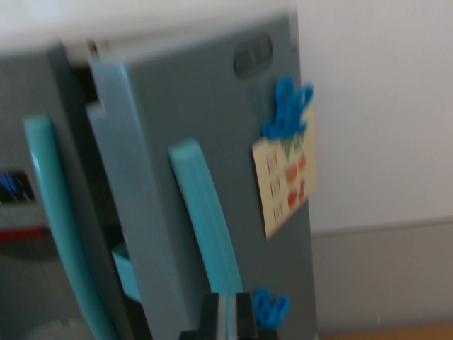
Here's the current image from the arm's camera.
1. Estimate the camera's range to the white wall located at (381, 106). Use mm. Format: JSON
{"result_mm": 482}
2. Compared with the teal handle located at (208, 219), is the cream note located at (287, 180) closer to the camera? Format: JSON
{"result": false}
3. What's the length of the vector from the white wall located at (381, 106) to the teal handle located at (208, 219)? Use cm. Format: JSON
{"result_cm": 32.4}
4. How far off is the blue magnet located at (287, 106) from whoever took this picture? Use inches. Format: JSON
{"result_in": 11.6}
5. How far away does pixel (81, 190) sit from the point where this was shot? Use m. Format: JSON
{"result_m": 0.320}
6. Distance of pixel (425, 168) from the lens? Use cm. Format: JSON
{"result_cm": 50.6}
